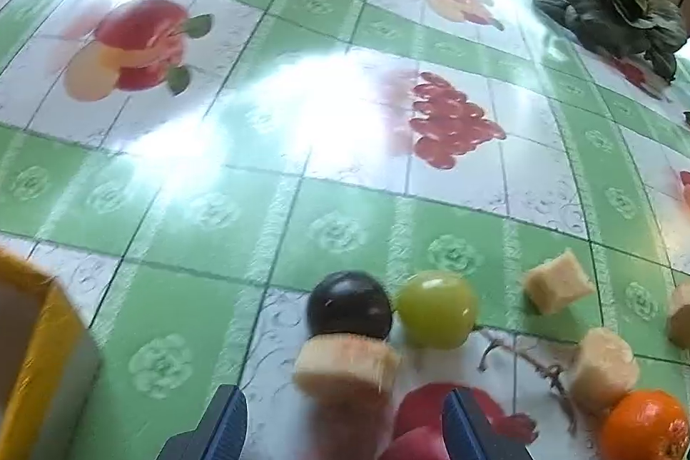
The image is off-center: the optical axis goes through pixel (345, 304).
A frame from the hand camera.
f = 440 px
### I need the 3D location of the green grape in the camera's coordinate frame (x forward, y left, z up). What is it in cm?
14.0, -3.0, -0.5

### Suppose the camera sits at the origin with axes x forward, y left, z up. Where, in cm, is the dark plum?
13.7, -0.3, -0.4

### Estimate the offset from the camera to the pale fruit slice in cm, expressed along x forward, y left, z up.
12.1, -0.1, -2.1

